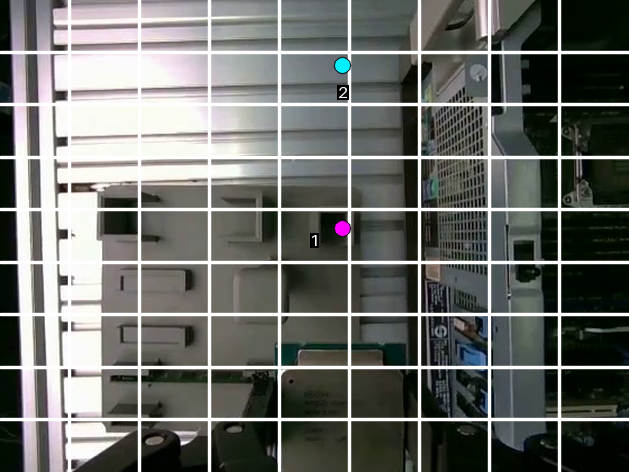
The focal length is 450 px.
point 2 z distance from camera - 38 centimetres
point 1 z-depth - 36 centimetres
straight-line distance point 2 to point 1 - 14 centimetres
